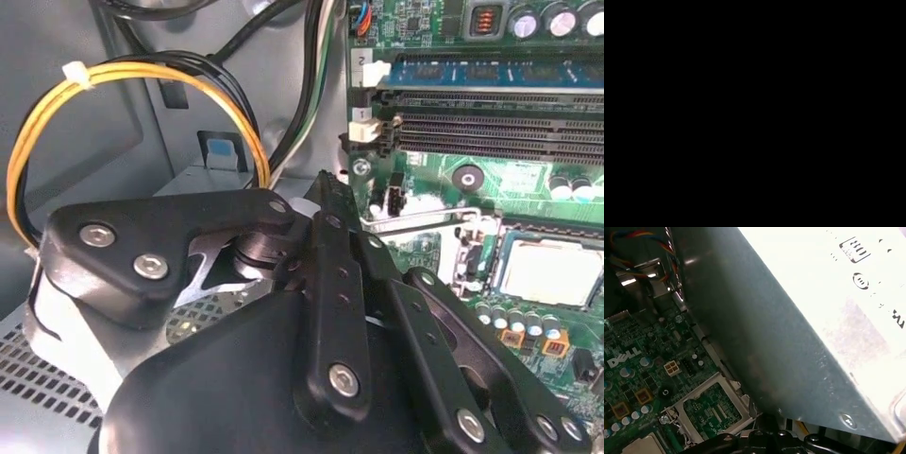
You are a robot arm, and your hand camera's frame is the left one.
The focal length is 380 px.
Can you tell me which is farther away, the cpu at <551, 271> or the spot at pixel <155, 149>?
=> spot at pixel <155, 149>
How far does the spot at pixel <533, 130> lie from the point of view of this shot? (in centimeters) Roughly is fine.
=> 13
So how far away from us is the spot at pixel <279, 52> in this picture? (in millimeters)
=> 160
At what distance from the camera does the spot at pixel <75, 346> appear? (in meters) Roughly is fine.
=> 0.07
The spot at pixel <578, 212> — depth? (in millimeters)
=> 143
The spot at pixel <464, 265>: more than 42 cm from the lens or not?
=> no
